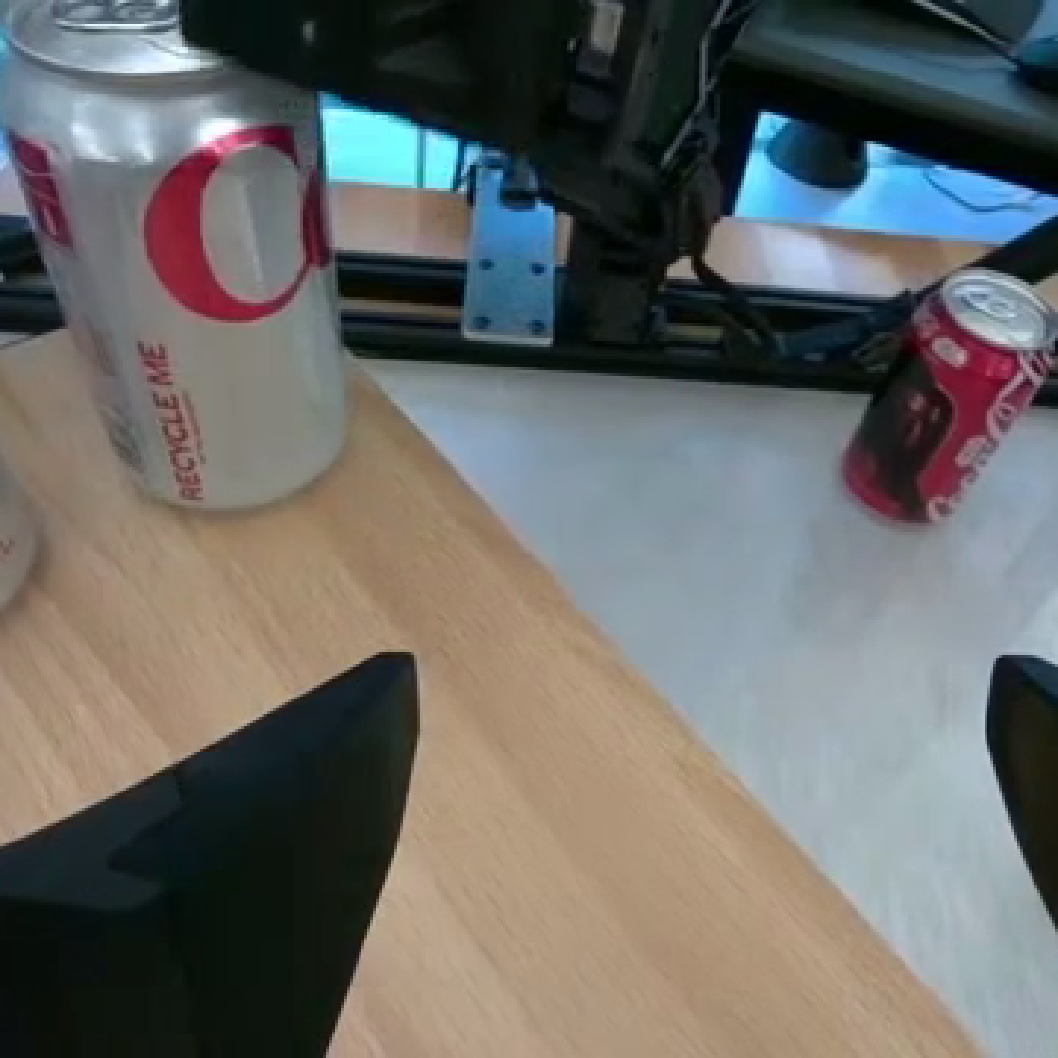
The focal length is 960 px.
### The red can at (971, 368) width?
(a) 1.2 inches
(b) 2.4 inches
b

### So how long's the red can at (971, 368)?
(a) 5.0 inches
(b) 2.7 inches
a

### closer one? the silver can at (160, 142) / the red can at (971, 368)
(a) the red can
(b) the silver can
b

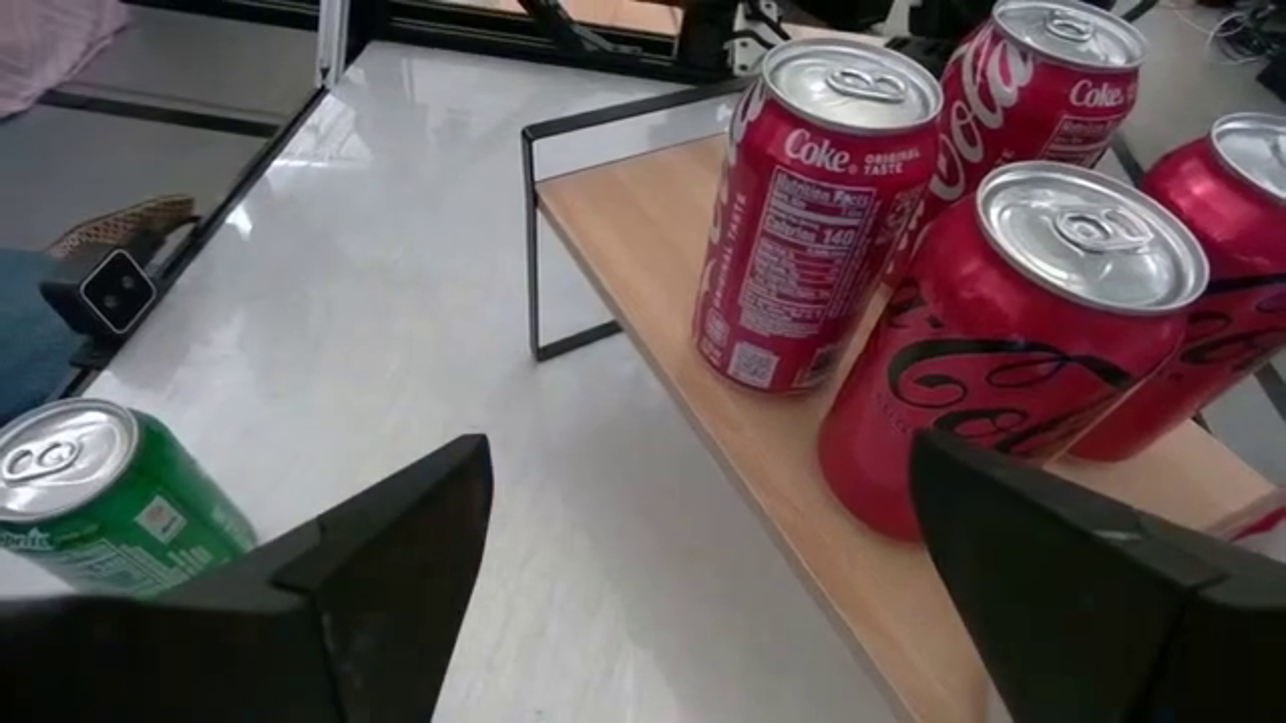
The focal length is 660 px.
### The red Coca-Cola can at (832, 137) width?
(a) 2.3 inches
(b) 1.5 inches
a

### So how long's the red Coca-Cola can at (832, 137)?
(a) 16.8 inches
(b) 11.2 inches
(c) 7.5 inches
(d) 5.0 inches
d

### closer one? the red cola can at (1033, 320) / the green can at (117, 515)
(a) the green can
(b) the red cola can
b

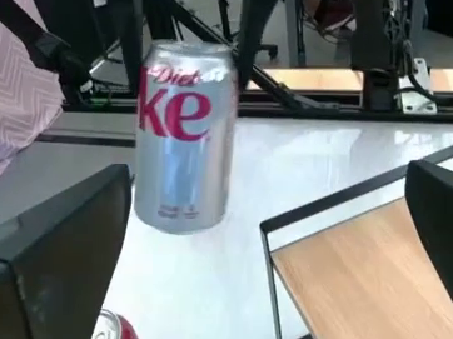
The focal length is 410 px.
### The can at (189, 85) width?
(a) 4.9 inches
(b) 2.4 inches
b

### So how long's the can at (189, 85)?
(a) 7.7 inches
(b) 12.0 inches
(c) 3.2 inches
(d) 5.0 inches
d

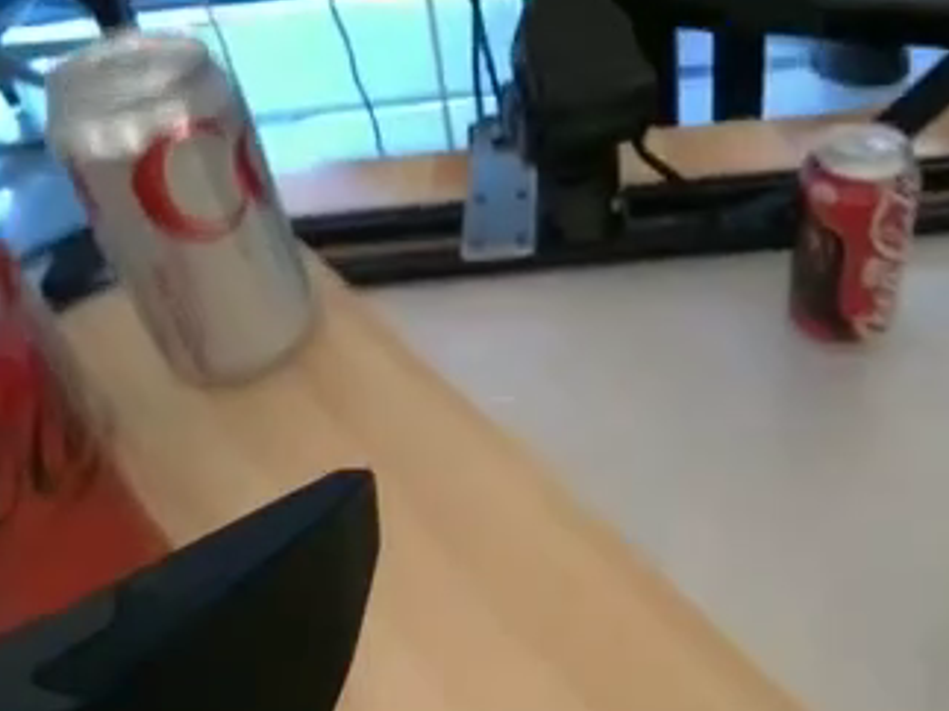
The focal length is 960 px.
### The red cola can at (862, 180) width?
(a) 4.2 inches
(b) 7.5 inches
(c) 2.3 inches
c

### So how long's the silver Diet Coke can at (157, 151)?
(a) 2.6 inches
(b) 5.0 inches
b

